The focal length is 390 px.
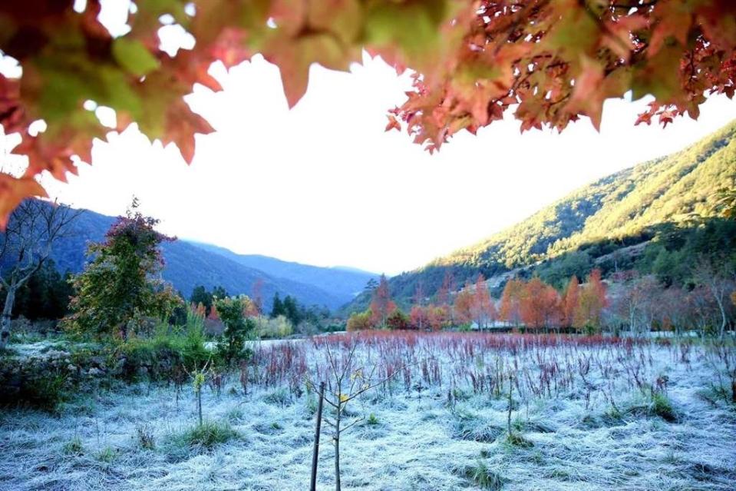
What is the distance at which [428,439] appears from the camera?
12.7 ft

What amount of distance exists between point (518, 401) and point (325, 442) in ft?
8.59

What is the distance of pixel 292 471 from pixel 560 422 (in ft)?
9.74

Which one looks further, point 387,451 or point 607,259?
point 607,259

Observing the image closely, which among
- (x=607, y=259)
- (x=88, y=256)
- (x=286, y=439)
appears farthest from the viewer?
(x=607, y=259)

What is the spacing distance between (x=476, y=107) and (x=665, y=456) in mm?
3820

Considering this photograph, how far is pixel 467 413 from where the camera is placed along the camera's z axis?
4.49 m

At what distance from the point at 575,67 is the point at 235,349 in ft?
25.0

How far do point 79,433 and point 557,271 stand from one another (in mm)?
51302

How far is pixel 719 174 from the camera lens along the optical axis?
5203 centimetres

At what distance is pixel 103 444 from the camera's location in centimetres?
374

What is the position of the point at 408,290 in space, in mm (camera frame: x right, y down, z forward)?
(7054, 7853, 67062)

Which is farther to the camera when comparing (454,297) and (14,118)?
(454,297)

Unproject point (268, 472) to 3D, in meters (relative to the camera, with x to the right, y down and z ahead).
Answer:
(-0.84, 1.91, 3.24)

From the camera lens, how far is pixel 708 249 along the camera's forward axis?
2911 cm

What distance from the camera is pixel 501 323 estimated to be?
115ft

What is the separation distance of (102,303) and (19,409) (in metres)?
3.31

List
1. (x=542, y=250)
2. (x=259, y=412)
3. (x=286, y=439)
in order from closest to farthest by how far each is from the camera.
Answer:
1. (x=286, y=439)
2. (x=259, y=412)
3. (x=542, y=250)

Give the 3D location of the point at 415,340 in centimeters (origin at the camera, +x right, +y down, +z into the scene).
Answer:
(137, 274, 1115)

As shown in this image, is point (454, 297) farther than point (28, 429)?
Yes

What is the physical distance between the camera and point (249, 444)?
3871mm

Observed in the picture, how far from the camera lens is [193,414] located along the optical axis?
4.80 metres

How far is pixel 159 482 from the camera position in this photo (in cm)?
305
